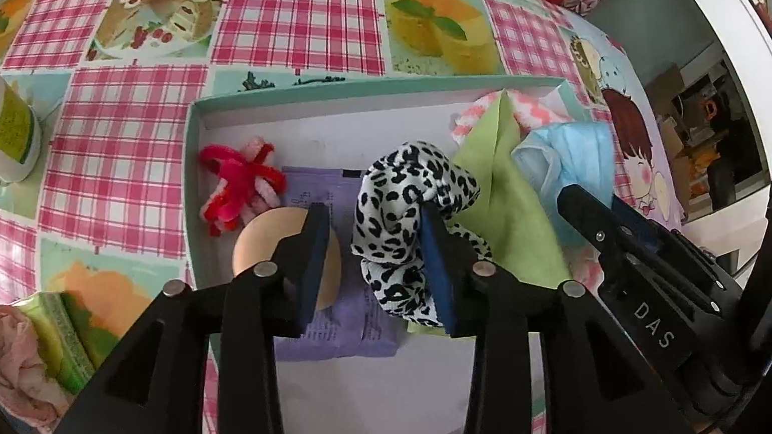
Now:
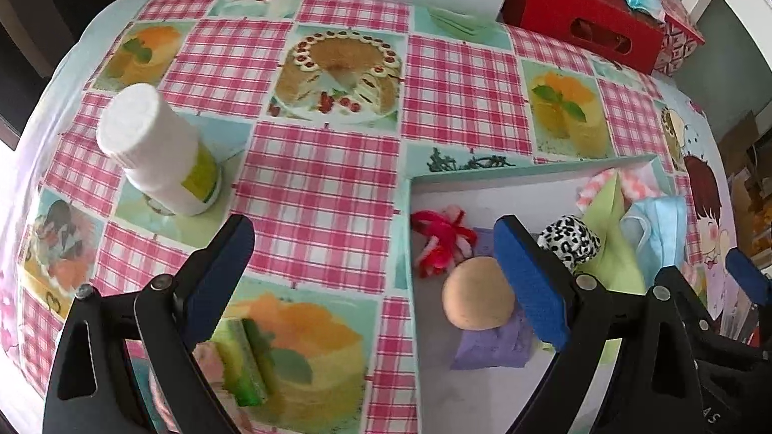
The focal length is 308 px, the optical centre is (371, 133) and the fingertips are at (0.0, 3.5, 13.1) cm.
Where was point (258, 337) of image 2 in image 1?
[78, 314]
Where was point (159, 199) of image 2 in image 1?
out of view
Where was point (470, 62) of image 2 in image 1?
out of view
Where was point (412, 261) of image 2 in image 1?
[194, 213]
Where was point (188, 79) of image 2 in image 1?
[30, 39]
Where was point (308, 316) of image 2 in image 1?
[114, 288]
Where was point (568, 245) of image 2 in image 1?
[417, 191]
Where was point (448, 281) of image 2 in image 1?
[238, 240]
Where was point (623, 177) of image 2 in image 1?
[516, 100]
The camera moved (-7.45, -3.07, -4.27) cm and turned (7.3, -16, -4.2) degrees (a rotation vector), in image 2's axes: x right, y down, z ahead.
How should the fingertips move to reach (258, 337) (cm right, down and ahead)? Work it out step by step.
Same point in image 1: (78, 314)
Lens distortion: too large to triangulate
Depth by eye: about 16.7 cm
Right of the camera: about -7.7 cm
Down from the camera: about 14.0 cm
Offset = (right, down, depth) - fingertips = (-7.7, 14.0, 16.7) - (0.0, 3.5, 13.1) = (-7.7, 10.5, 3.6) cm
Would closing now pinch that exact spot? no
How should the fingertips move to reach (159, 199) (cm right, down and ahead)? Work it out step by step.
Same point in image 1: out of view, so can't triangulate
Depth by eye: about 16.7 cm
Right of the camera: about -14.1 cm
Down from the camera: about 4.4 cm
Offset = (right, down, depth) - fingertips = (-14.1, 4.4, 16.7) - (0.0, 3.5, 13.1) = (-14.1, 0.9, 3.6) cm
Would closing now pinch that exact spot? no
